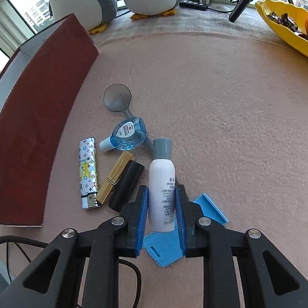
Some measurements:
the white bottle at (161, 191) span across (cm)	2
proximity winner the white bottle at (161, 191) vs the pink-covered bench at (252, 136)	white bottle
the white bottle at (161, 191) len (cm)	7
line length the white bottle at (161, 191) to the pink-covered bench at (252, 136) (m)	0.11
